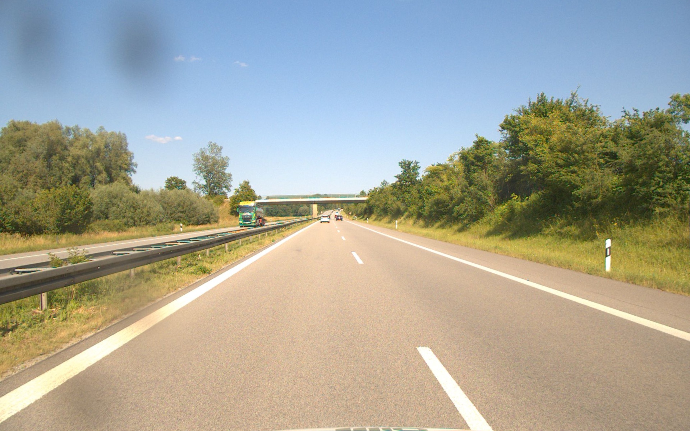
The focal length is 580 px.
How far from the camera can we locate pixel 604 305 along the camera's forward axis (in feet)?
33.2

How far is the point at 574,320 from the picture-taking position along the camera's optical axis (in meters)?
8.61

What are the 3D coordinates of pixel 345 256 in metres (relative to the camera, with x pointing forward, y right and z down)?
(21.76, -0.20, 1.58)

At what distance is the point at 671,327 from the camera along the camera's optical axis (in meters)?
8.12

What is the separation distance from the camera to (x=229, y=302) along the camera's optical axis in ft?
32.8

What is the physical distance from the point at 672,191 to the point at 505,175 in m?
29.4

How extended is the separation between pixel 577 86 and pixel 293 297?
32.0 m

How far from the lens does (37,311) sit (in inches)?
335

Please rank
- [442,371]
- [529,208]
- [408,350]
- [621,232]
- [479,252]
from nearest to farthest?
[442,371], [408,350], [621,232], [479,252], [529,208]

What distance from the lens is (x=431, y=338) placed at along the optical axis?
7.27 meters

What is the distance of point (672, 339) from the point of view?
7.33m

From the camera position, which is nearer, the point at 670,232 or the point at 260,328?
the point at 260,328

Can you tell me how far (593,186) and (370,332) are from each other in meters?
20.8

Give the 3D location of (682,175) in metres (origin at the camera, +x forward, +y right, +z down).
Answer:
(20.21, 11.55, -1.22)

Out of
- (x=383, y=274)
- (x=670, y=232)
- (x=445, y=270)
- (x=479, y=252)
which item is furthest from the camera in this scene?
(x=479, y=252)

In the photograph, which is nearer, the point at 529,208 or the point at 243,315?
the point at 243,315

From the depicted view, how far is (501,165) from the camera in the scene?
5200 cm

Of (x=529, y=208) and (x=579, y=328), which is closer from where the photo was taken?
(x=579, y=328)

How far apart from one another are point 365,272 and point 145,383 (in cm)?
1062

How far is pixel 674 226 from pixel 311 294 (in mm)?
14505

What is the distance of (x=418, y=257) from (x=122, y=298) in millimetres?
13140

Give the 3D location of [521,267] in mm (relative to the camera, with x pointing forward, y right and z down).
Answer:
(17562, 5167, 1600)

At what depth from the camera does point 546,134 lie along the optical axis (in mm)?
31592
